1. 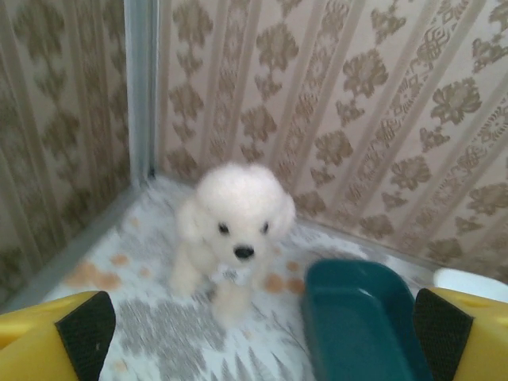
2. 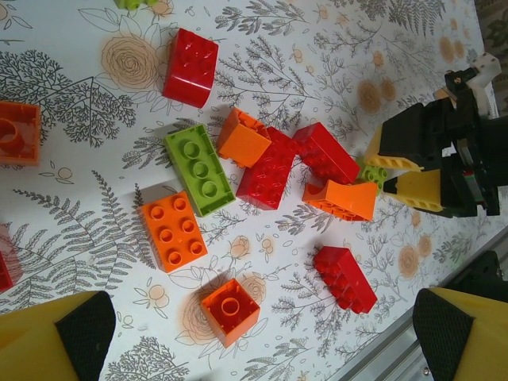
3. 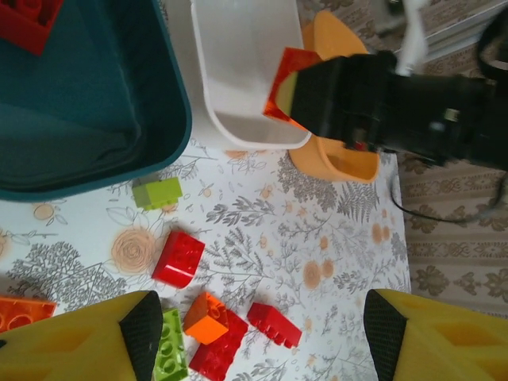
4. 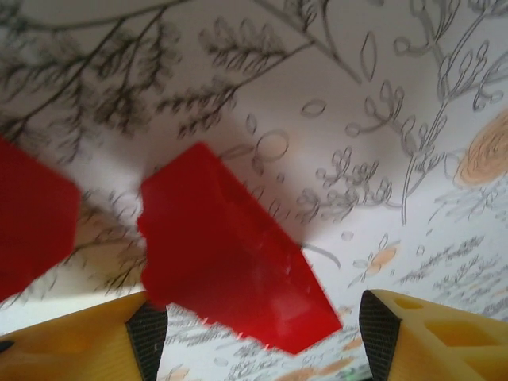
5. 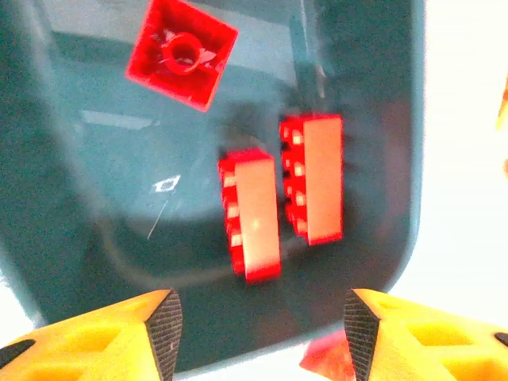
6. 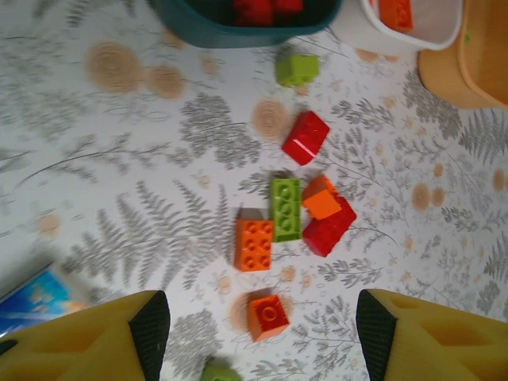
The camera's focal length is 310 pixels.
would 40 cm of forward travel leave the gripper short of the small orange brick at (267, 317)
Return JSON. {"estimate": false}
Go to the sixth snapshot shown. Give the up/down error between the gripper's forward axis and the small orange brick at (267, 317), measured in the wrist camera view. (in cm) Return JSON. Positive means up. {"up_cm": -16.8}
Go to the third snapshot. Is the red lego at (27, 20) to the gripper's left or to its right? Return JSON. {"estimate": "left"}
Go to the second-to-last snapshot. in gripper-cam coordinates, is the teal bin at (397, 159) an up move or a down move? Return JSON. {"estimate": "up"}
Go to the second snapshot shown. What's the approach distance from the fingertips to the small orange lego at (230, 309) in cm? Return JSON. {"estimate_cm": 9.5}
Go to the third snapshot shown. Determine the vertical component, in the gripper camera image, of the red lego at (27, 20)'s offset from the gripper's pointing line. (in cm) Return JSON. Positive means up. {"up_cm": 8.5}
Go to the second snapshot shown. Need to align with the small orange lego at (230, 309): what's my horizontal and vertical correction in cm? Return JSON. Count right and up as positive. {"right_cm": -2.1, "up_cm": -10.4}
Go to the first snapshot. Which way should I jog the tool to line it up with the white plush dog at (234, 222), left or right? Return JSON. {"estimate": "left"}
